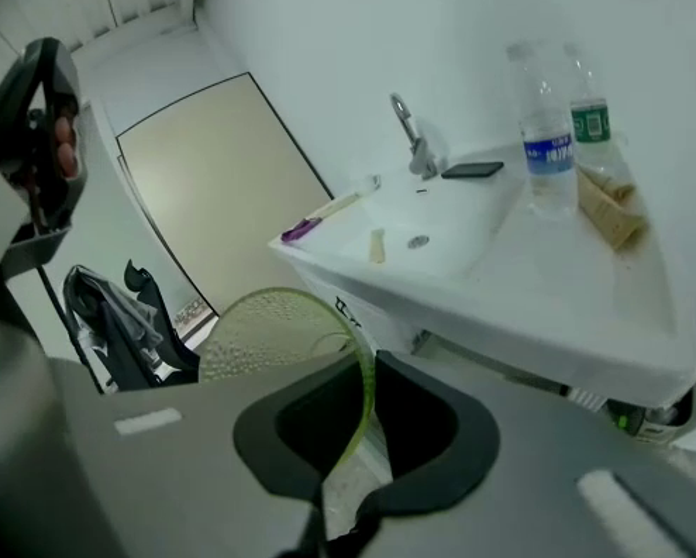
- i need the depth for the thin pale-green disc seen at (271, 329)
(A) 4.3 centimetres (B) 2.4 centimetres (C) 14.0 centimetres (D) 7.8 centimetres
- (C) 14.0 centimetres
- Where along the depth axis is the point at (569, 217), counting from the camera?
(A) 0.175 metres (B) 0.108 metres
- (A) 0.175 metres
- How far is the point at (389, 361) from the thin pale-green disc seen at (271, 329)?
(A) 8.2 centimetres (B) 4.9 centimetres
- (A) 8.2 centimetres
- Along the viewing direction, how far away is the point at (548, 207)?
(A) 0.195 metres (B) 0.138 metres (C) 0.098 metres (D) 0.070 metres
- (A) 0.195 metres
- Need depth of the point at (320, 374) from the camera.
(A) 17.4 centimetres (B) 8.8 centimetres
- (B) 8.8 centimetres
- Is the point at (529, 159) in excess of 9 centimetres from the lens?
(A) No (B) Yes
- (B) Yes
